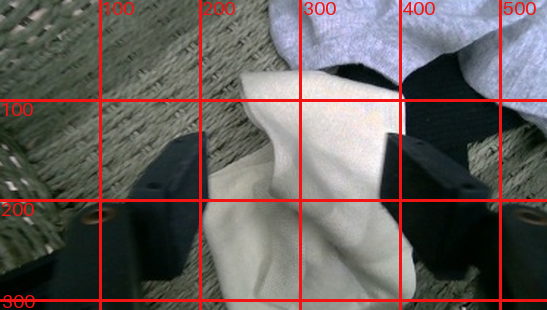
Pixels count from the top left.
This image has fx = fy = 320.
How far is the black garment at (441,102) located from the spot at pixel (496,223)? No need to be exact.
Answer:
117 millimetres.
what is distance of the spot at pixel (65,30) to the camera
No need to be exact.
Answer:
171 millimetres.
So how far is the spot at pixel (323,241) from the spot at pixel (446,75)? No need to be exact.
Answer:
111 millimetres.
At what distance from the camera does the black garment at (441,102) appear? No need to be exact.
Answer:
169 millimetres.
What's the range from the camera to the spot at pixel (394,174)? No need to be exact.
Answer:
95 millimetres.
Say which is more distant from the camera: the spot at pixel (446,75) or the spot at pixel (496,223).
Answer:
The spot at pixel (446,75).
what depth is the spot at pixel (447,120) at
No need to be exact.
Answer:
168 millimetres.
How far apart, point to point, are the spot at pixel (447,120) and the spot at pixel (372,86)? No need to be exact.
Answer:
47 millimetres.
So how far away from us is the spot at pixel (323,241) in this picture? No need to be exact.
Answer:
152 millimetres.
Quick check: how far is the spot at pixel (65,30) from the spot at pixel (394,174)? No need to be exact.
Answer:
180 millimetres.
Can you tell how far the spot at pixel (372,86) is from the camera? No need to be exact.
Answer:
158 millimetres.
